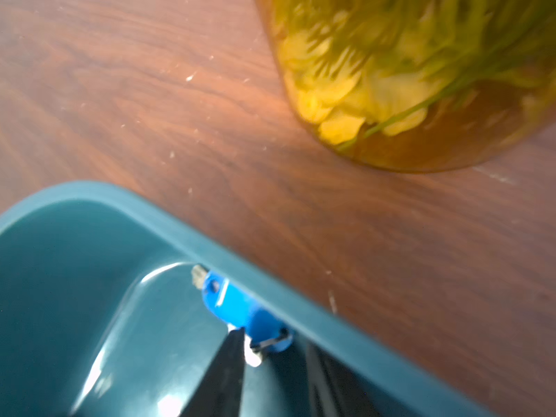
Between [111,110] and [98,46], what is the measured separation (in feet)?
0.235

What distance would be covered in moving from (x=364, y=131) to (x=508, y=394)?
4.24 inches

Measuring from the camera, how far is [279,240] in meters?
0.121

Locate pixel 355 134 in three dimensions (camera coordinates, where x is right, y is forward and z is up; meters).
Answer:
(0.035, 0.108, 0.031)

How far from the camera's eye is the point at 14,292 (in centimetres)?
7.6

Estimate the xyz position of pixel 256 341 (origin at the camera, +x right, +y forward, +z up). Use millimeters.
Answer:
(-9, 99, -52)

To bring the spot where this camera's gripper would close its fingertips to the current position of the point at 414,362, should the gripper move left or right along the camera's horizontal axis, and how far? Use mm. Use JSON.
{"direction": "right", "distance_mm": 60}

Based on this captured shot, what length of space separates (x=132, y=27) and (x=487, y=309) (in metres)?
0.289

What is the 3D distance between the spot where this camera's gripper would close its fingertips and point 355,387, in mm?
40

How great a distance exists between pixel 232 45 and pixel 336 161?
111 millimetres

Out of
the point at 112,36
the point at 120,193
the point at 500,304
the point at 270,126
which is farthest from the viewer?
the point at 112,36

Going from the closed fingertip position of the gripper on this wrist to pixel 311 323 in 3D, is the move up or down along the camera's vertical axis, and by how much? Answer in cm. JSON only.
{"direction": "up", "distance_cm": 2.5}

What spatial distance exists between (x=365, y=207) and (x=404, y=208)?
0.056ft

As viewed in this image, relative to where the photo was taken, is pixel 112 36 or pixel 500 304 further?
pixel 112 36

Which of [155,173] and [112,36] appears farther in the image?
[112,36]

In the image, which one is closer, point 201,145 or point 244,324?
point 244,324

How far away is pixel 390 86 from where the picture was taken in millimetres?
87

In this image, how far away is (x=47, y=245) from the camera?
77mm

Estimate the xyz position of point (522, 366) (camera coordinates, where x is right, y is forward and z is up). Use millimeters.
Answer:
(91, 93, -55)

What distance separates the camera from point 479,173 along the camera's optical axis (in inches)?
4.44

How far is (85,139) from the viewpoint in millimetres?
166

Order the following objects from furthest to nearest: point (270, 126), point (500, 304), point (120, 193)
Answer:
point (270, 126) → point (500, 304) → point (120, 193)

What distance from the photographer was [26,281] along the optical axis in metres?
0.078

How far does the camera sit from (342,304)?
10.8cm

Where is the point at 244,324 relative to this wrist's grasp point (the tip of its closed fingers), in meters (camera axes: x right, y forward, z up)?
(-0.009, 0.005, 0.004)

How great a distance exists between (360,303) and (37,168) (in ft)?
0.780

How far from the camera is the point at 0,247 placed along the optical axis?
0.068 m
